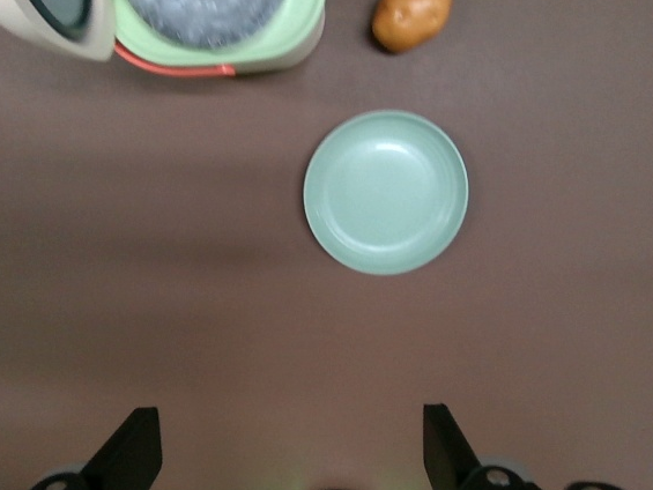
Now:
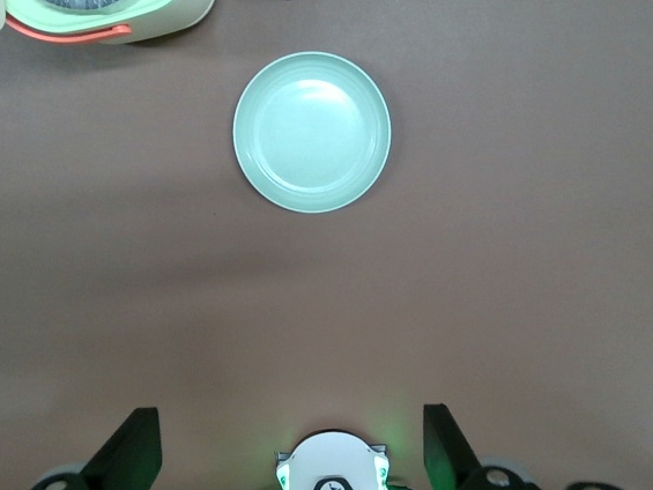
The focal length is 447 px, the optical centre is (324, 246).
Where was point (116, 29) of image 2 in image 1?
[220, 69]
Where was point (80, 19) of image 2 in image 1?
[188, 54]
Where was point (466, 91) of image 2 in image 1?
[548, 175]
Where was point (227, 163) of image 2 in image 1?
[290, 207]
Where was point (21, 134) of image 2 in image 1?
[87, 144]
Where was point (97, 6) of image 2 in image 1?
[210, 46]
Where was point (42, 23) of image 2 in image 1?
[149, 53]
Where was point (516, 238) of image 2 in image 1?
[571, 330]
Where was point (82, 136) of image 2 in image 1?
[148, 156]
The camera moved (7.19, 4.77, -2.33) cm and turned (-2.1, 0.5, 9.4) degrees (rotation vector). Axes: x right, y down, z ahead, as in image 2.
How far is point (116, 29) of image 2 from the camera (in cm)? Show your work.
Match in image 1: (220, 69)
Lens distortion: small
With the camera's turn undone = (220, 69) rotated by (2.1, -0.5, -9.4) degrees = (185, 70)
Parallax in x = 185 - 116 = 69 px
Pixels from centre = 185 - 324 = -139 px
Depth = (focal length * move right - pixels from centre * move ahead) / parallax = (447 * 7.19 - (-139) * (-2.33)) / 69 = (3213.93 - 323.87) / 69 = 2890.06 / 69 = 41.9 cm
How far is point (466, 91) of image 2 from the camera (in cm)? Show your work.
Match in image 1: (548, 175)
Lens distortion: small
With the camera's turn undone = (548, 175) rotated by (2.1, -0.5, -9.4) degrees = (529, 123)
Parallax in x = 529 - 466 = 63 px
Pixels from centre = 529 - 324 = 205 px
Depth = (focal length * move right - pixels from centre * move ahead) / parallax = (447 * 7.19 - 205 * (-2.33)) / 63 = (3213.93 - (-477.65)) / 63 = 3691.58 / 63 = 58.6 cm
